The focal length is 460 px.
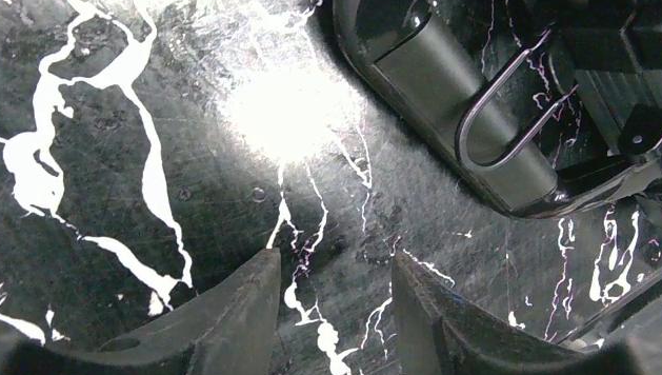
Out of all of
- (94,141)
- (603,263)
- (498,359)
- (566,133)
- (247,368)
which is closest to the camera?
(498,359)

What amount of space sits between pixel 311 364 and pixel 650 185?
0.15 m

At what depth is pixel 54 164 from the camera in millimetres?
114

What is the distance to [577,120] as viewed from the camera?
203 mm

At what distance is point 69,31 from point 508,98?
0.15 metres

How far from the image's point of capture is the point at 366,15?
12.1 cm

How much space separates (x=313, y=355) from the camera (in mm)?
171

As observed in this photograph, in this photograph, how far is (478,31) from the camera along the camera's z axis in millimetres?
163

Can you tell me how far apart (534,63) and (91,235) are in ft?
0.55

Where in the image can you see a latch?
[639, 18]

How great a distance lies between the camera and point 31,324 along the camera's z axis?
0.399 ft

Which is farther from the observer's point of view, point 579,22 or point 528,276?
point 528,276

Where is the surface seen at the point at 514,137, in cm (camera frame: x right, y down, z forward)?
(6.2, -1.7, 15.2)

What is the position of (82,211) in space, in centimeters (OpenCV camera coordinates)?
(-6.5, 0.6, 12.0)

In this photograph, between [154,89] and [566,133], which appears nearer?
[154,89]

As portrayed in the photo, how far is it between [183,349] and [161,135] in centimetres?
7.1

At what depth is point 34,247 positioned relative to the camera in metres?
0.12

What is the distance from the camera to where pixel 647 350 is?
3.2cm
